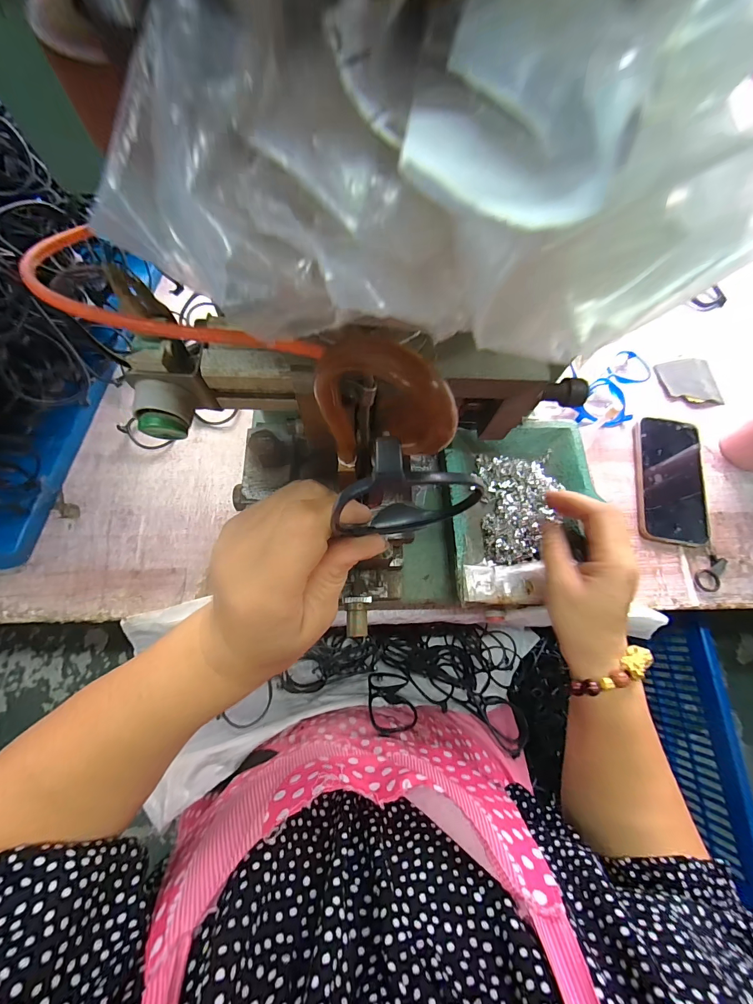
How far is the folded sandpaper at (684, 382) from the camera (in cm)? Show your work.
Opposite edges: (653, 366), (722, 404)
True span parallel to the image plane ≈ 10.6 cm
Span in the image = √((722 - 653)² + (404 - 366)²) = 79 px
Focal length ≈ 370 px
Depth = focal length × true span / span in the image = 370 × 10.6 / 79 = 49.6 cm
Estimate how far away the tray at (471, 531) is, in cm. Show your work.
Opposite edges: (522, 424), (522, 607)
True span parallel to the image plane ≈ 18.3 cm
Span in the image = 607 - 424 = 183 px
Depth = focal length × true span / span in the image = 370 × 18.3 / 183 = 37.0 cm
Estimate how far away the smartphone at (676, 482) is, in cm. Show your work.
Opposite edges: (666, 419), (675, 545)
True span parallel to the image plane ≈ 15.3 cm
Span in the image = √((675 - 666)² + (545 - 419)²) = 126 px
Depth = focal length × true span / span in the image = 370 × 15.3 / 126 = 44.9 cm
